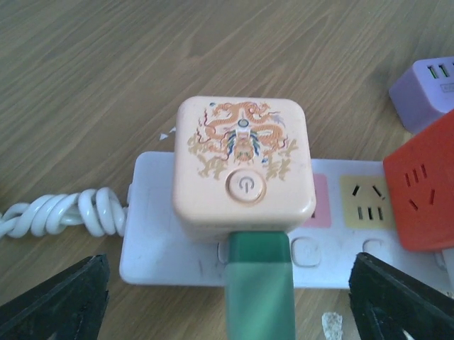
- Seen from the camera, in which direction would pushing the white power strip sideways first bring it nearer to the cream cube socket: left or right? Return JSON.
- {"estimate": "right"}
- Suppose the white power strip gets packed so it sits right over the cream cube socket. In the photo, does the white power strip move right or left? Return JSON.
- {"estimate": "right"}
